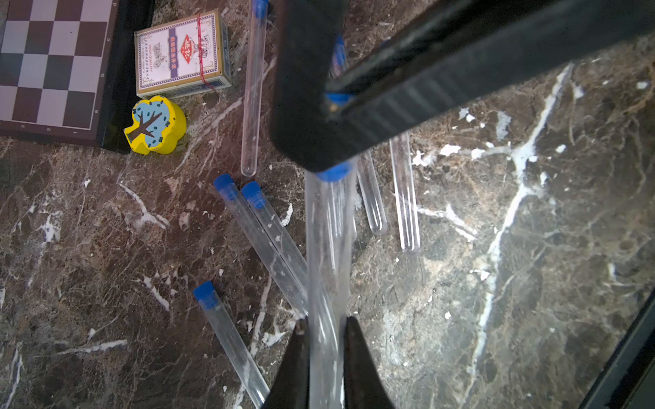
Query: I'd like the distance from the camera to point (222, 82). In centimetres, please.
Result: 21.4 centimetres
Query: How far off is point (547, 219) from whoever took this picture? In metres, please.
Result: 0.170 metres
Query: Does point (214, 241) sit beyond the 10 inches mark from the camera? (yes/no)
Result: no
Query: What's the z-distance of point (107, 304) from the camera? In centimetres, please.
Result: 22.7 centimetres
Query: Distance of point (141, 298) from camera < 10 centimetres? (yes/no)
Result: no
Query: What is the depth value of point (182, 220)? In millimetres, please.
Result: 220 millimetres
